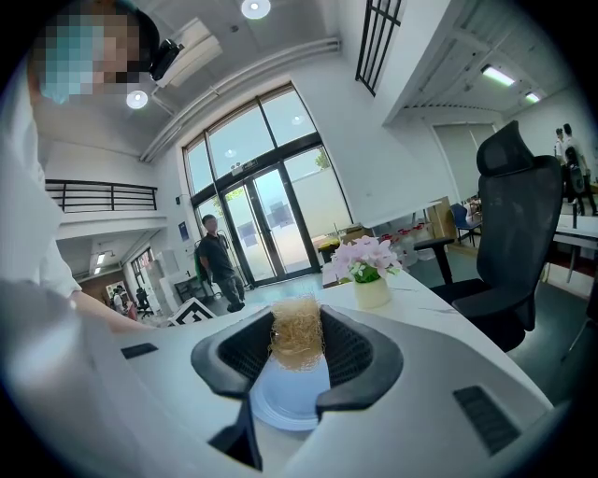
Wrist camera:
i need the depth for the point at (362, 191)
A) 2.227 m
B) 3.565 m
A) 2.227 m
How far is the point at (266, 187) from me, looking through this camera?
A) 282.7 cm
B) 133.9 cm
A) 282.7 cm
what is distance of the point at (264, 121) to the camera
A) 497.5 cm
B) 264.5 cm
B) 264.5 cm
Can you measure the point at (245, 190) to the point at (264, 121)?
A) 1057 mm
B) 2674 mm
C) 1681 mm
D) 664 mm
C) 1681 mm
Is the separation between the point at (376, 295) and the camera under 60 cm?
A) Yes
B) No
A) Yes
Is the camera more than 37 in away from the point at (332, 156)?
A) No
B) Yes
B) Yes
